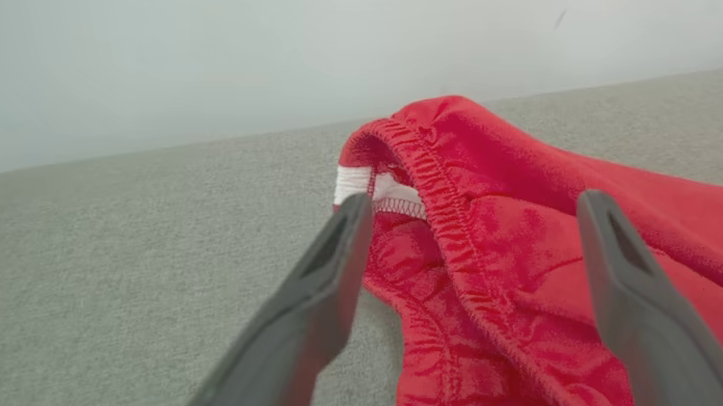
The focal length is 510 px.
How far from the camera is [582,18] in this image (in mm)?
464

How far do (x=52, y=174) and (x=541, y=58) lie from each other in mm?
411

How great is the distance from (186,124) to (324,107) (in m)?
0.12

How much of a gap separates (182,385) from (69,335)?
0.195 ft

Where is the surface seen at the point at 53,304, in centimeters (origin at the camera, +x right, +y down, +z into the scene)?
(-12.8, 4.3, 24.1)

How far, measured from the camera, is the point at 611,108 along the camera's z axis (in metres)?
0.35

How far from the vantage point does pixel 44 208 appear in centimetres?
30.5

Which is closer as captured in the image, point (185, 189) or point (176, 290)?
point (176, 290)

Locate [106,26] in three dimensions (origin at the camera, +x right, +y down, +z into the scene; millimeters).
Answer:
(-197, -140, 438)

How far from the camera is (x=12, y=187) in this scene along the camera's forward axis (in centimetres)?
32.9

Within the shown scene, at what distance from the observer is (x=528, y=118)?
1.142ft

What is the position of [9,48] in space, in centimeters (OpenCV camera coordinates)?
(-26.9, -12.0, 44.2)

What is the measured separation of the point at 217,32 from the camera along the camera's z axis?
0.45 metres

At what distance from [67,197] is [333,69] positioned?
0.801ft

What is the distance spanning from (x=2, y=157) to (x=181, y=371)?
1.280 feet

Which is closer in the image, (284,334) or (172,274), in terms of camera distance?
(284,334)

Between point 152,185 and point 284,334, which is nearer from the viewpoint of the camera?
point 284,334

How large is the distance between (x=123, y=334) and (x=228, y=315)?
40 millimetres

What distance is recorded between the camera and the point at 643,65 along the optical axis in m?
0.50

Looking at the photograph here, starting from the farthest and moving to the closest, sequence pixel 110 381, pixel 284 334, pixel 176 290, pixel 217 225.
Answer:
pixel 217 225
pixel 176 290
pixel 110 381
pixel 284 334

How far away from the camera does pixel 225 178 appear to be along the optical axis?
306 millimetres

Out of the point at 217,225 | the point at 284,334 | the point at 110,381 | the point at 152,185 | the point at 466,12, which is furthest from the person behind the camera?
the point at 466,12

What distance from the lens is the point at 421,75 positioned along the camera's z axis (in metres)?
0.48
